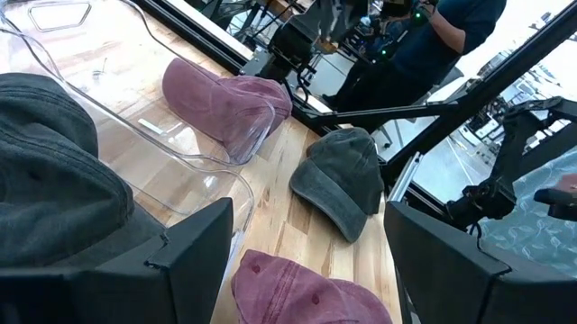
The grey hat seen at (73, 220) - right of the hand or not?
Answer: no
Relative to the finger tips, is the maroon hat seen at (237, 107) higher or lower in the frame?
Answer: higher
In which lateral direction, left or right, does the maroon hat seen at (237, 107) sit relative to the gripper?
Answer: left
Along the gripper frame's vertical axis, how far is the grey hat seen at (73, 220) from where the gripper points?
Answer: down 3.9 cm
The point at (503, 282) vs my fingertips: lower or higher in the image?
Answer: lower
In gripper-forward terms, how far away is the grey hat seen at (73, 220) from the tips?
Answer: 5.9 cm
